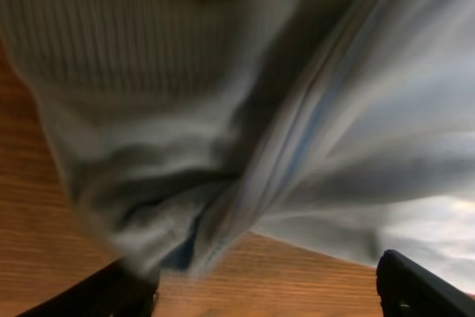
Q: I need to know whether the cloth @ (325,123) is less than 1 inch from the hand's fingertips. Return a boolean.
A: False
